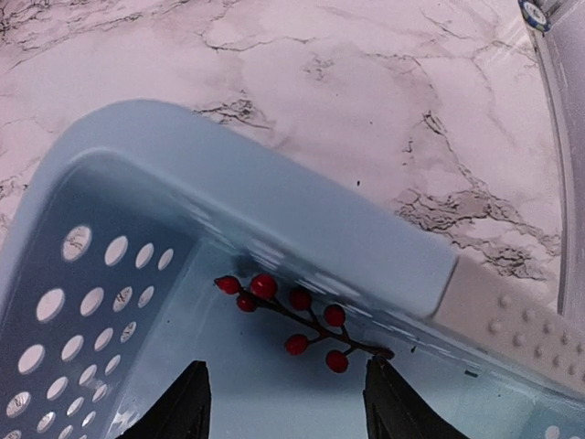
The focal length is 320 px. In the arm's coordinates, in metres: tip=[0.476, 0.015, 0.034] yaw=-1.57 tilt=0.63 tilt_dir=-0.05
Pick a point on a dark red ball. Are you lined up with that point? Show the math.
Dark red ball: pixel (299, 297)
Spot straight below the gripper: (285, 359)
Error right in the image ~ 0.005 m
Error up in the image ~ 0.025 m
Image right, in the arm's axes = (cos(yaw), sin(yaw)) = (cos(-1.57), sin(-1.57)) = (0.001, -1.000)
Image up, in the arm's axes = (-sin(yaw), cos(yaw)) = (1.000, 0.001)
Move = error right * image right + error up * image up = 0.005 * (0.001, -1.000) + 0.025 * (1.000, 0.001) = (0.025, -0.005) m
Target = tip + move = (0.476, 0.015) + (0.025, -0.005) = (0.501, 0.010) m
Distance to move = sqrt(0.025**2 + (-0.005)**2) = 0.025 m
Lined up (within 0.02 m)? 0.025 >= 0.02, so no
